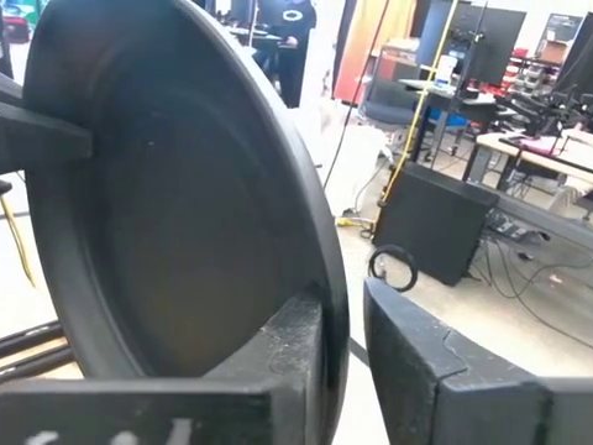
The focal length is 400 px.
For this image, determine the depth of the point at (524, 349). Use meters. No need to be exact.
2.0 m
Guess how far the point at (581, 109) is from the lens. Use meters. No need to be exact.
2.5 m
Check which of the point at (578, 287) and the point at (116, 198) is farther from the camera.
The point at (578, 287)
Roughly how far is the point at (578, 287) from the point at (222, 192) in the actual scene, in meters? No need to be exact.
3.1 m
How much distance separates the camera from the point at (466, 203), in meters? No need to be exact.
2.2 m
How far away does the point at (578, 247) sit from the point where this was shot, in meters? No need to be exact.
2.2 m
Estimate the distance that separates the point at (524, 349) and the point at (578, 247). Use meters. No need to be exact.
0.7 m
